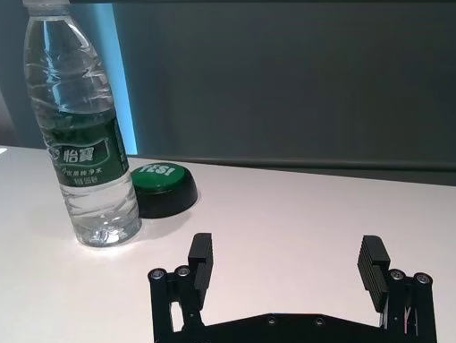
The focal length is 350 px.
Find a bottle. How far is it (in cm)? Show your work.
Location: (67, 81)
Edges: (40, 5), (119, 242)
Apparent size = sqrt((119 - 40)^2 + (242 - 5)^2) = 250 px
Real size ≈ 20.7 cm
Distance = focal length * real size / apparent size = 350 * 20.7 / 250 = 29.0 cm
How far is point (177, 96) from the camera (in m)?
0.97
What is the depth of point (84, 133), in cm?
29.0
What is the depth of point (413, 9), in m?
0.78
